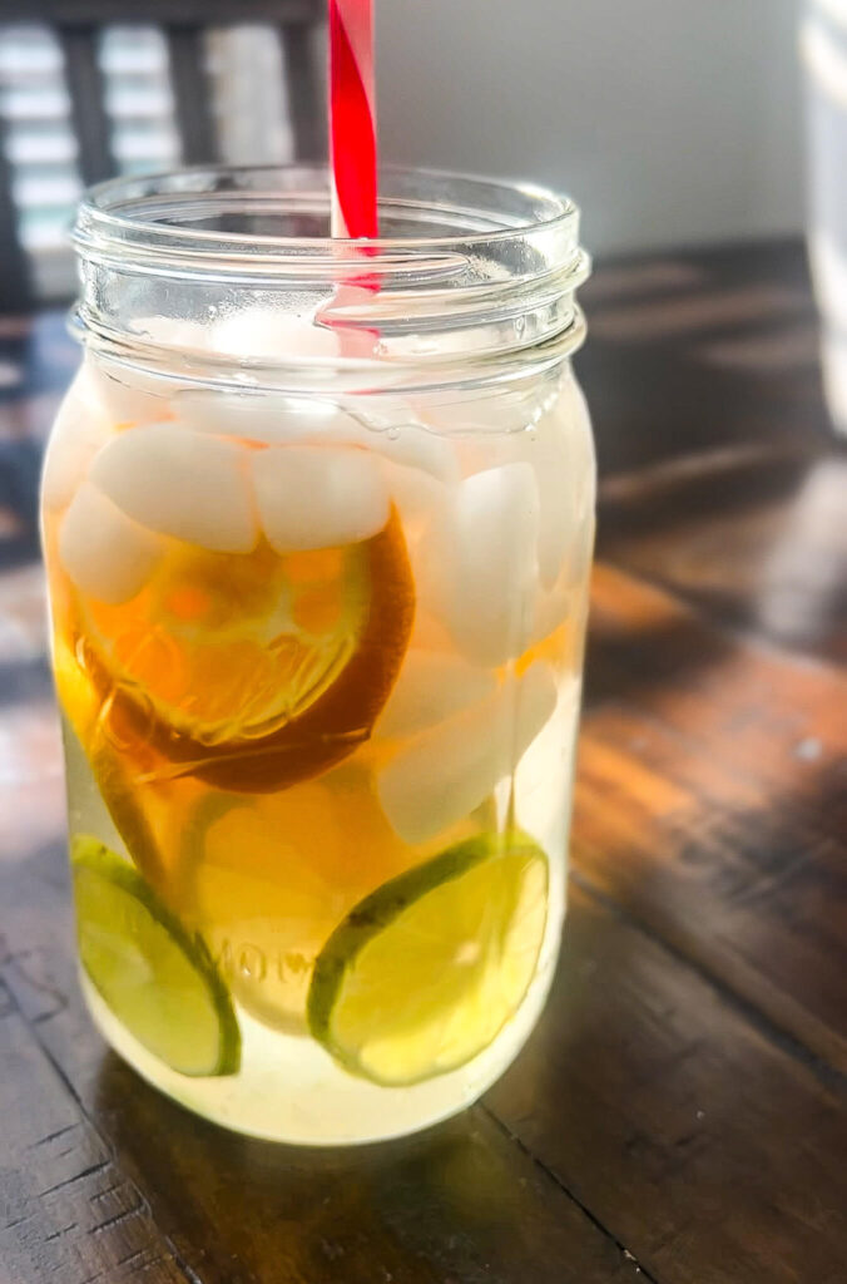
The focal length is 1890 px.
With the gripper opened to 30 mm, will the orange slice near (x=251, y=657) fit between the fingers? Answer: no
Please work out how wide the ice cube near (x=485, y=563) is. Answer: Around 19 mm across.
Let's figure out how wide the glass jar near (x=320, y=638) is. Answer: 90 mm
What length does the lime slice near (x=432, y=962) have? Answer: That's around 53 mm.
Next, the distance between the lime slice near (x=432, y=962) and the jar rim near (x=347, y=287). Answer: It comes to 120 mm.
Quick question, how long is the jar rim near (x=347, y=287)? Answer: My estimate is 87 mm.
